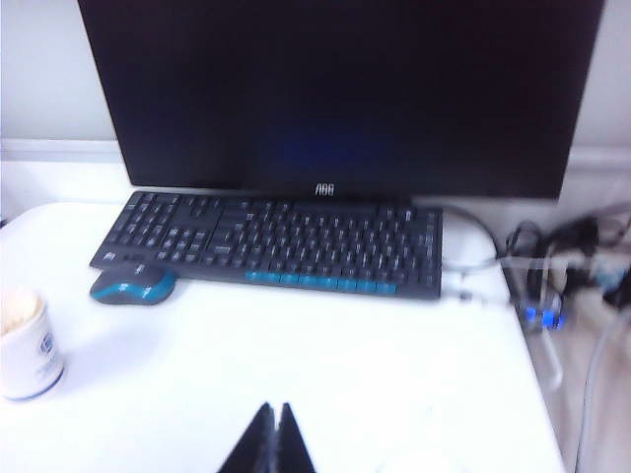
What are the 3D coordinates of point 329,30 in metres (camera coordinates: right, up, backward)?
(0.009, 0.207, -0.455)

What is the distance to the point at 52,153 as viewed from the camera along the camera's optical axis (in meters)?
0.730

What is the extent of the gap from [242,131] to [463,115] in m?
0.256

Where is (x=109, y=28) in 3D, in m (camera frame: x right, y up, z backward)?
(-0.234, 0.229, -0.499)

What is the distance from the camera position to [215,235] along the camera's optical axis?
1.923 ft

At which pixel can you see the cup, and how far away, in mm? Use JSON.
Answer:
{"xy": [27, 343], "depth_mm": 376}

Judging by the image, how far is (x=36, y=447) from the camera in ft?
1.250

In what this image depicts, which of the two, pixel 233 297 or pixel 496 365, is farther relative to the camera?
pixel 233 297

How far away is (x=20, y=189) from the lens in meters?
0.780

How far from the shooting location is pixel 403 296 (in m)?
0.503

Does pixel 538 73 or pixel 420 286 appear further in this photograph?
pixel 420 286

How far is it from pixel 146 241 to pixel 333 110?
30.1cm

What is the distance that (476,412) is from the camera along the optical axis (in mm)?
388

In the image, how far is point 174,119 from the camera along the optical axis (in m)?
0.553

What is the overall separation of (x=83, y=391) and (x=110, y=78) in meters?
0.354

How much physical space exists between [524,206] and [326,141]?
0.308 meters

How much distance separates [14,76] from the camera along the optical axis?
2.236 ft
